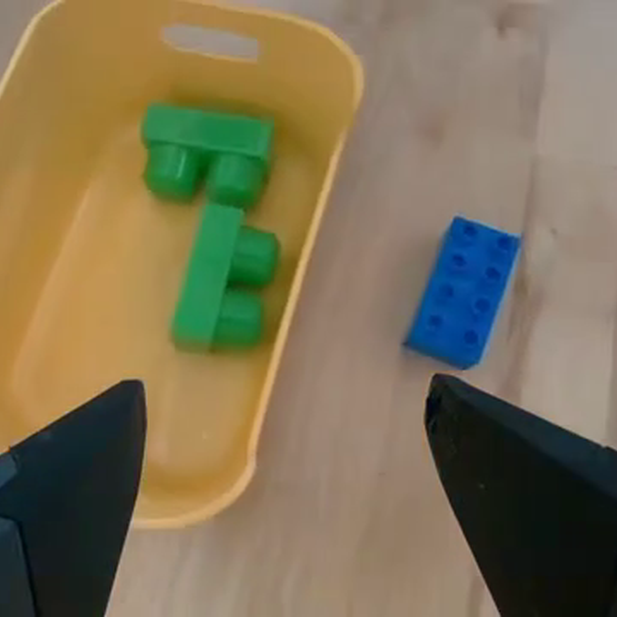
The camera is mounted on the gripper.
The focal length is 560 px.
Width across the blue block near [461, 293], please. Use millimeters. 34 mm.
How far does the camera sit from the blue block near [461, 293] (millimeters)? 255 mm.
